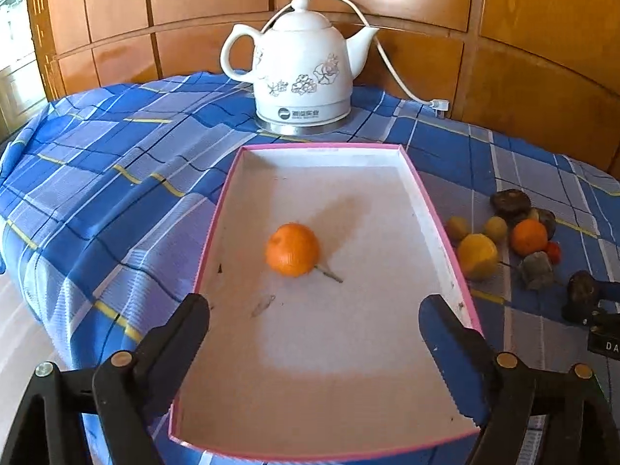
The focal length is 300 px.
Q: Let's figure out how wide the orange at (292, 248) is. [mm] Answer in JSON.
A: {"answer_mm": 40}
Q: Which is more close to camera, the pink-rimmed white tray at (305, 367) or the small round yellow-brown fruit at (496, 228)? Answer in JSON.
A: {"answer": "pink-rimmed white tray"}
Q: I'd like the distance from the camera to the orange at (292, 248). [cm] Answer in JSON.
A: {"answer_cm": 21.6}
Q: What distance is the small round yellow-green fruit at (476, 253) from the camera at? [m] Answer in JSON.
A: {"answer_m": 0.231}
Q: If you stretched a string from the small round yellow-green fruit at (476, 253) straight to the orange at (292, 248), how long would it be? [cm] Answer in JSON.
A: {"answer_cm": 15.8}
